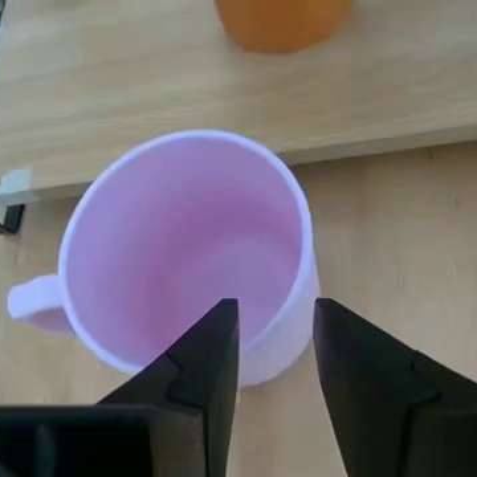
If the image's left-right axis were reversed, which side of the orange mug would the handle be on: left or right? right
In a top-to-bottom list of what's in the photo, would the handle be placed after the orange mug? yes
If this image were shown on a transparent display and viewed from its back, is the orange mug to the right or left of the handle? left
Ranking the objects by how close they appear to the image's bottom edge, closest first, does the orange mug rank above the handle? no
